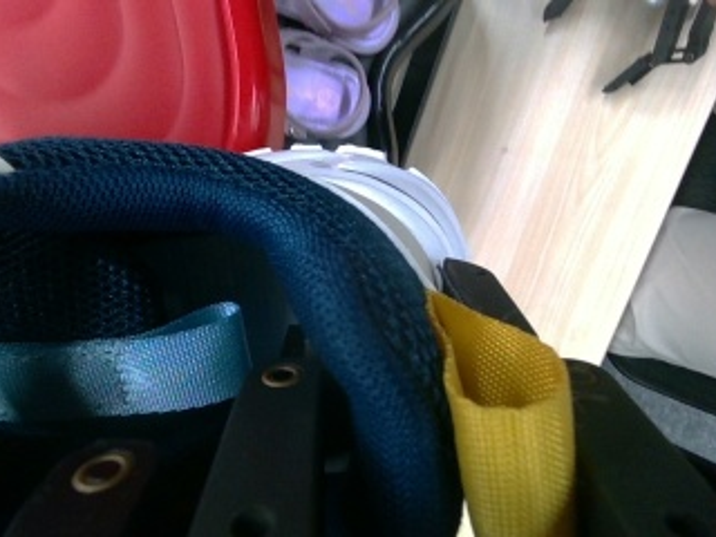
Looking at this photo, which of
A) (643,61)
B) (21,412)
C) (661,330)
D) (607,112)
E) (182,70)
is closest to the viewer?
(21,412)

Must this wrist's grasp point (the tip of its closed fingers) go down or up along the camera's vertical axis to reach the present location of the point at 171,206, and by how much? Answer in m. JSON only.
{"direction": "up", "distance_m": 0.017}

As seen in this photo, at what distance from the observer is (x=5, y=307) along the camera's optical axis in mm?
91

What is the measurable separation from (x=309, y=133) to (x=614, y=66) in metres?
0.28

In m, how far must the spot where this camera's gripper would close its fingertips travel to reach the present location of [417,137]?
0.39

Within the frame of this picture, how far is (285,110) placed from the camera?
0.20 meters

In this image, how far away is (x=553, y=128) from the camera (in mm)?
441

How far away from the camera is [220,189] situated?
84mm

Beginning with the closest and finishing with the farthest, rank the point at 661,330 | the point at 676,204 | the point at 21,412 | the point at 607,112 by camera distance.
the point at 21,412
the point at 607,112
the point at 661,330
the point at 676,204

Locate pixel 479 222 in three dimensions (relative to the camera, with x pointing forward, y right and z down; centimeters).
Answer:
(46.7, 11.7, -4.4)

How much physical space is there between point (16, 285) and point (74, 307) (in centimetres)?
1.1

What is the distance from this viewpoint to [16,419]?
9.4cm

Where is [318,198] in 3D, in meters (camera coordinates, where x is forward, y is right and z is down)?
(0.086, -0.007, -0.012)

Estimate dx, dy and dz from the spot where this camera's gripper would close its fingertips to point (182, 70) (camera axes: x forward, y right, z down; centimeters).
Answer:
(6.2, -7.4, -7.9)

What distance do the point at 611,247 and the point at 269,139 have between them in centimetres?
36.5

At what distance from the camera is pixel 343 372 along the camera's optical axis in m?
0.07

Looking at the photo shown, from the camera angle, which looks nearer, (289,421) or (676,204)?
(289,421)

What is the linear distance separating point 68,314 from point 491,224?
41.6 cm

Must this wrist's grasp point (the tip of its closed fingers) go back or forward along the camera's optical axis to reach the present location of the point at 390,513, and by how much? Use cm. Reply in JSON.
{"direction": "back", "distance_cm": 4.2}

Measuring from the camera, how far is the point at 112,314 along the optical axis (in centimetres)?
9.8

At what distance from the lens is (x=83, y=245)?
0.09 metres

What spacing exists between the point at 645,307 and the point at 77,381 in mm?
565

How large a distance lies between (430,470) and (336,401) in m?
0.02

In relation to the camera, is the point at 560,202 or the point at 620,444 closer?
the point at 620,444

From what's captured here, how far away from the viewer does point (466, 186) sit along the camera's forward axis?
467mm

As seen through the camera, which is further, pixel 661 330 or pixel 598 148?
pixel 661 330

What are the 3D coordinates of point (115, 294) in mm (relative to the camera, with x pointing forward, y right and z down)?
(97, -49, 5)
